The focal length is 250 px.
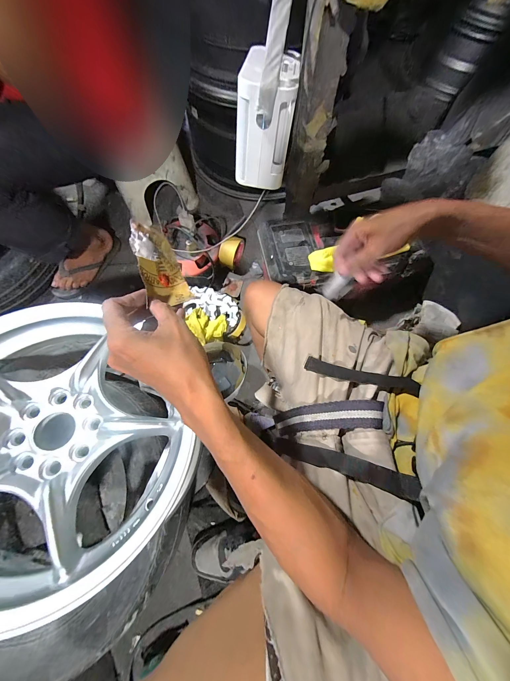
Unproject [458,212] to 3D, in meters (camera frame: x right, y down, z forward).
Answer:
(0.259, -0.163, 0.316)

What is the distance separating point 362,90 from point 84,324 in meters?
1.273

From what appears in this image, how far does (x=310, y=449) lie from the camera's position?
351 mm

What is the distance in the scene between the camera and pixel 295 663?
0.214 meters

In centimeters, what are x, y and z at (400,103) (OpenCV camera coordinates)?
(54.1, -87.7, 92.1)

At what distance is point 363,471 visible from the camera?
0.307 metres

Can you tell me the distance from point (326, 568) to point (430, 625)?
0.077 metres

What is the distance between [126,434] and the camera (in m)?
0.364

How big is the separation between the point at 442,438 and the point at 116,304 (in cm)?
35.0

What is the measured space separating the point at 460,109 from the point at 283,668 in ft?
4.753

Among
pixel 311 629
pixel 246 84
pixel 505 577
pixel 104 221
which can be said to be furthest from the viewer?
pixel 104 221

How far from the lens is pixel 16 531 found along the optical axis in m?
0.423

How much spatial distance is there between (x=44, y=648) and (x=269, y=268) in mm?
817

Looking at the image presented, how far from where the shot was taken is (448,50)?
29.73 inches

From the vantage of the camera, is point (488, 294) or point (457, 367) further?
point (488, 294)

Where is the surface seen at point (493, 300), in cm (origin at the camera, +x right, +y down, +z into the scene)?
(54.4, -9.1, 56.5)

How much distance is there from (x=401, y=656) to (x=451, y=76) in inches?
53.88

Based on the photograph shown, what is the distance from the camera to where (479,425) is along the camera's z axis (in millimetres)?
239

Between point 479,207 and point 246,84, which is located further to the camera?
point 246,84

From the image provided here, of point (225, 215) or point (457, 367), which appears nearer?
point (457, 367)

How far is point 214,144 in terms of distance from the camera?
0.782 meters

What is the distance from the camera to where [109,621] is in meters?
0.424

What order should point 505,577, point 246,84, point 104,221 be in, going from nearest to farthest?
point 505,577, point 246,84, point 104,221
